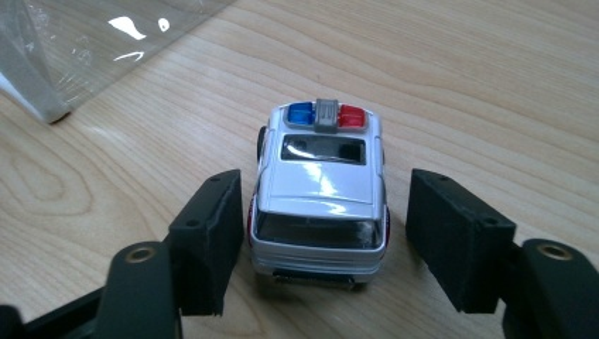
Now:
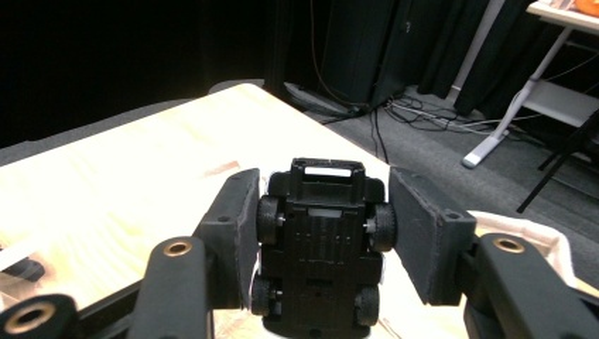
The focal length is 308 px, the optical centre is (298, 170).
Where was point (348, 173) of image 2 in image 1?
moved
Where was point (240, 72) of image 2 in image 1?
out of view
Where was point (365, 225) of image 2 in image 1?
moved
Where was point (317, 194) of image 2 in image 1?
moved
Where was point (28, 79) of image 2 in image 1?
out of view
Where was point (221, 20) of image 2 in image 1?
out of view
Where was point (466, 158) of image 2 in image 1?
out of view
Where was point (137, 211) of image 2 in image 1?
out of view
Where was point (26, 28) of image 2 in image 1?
out of view
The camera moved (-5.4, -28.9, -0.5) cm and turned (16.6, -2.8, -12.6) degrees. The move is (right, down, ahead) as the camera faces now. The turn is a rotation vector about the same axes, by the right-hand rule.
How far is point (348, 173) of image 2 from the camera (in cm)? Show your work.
In image 1: it moved, so can't triangulate
Depth by eye ≈ 9.7 cm
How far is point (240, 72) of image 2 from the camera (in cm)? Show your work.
In image 1: out of view, so can't triangulate
Depth by eye ≈ 149.7 cm
